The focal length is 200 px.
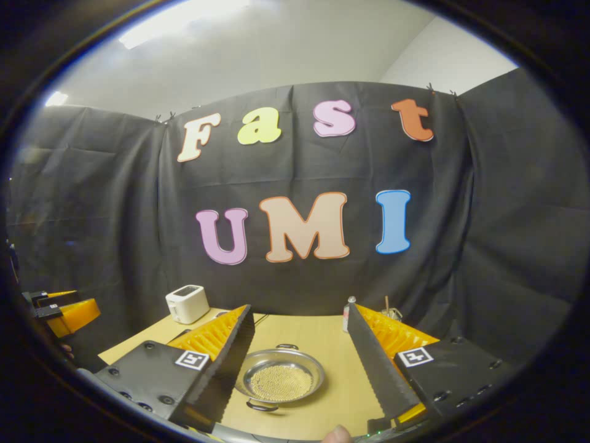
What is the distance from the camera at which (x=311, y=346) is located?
0.624 metres

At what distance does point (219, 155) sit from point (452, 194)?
3.852ft

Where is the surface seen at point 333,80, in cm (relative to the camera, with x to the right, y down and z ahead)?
(23.0, -100.5, 92.2)

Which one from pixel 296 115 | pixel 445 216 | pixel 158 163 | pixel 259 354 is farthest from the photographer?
pixel 158 163

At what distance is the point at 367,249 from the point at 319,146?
1.903 feet

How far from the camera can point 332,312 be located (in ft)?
2.841

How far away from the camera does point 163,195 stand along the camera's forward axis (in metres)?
0.954

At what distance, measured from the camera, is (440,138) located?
726mm

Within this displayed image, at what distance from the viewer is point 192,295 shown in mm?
782

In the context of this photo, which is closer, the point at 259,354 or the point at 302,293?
the point at 259,354

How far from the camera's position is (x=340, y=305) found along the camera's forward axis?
2.822 ft

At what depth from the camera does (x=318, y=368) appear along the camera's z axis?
1.385 ft

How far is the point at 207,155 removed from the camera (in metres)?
0.904

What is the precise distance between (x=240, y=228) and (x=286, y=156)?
0.432 m

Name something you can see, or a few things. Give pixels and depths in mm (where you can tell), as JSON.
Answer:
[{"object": "shallow steel pot", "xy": [279, 379]}, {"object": "wooden table", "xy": [336, 370], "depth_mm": 465}]

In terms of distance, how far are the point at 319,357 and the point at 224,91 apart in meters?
1.643

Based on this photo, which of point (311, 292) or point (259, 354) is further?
point (311, 292)

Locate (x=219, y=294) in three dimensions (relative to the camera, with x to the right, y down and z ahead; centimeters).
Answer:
(-39.3, 42.1, 89.8)
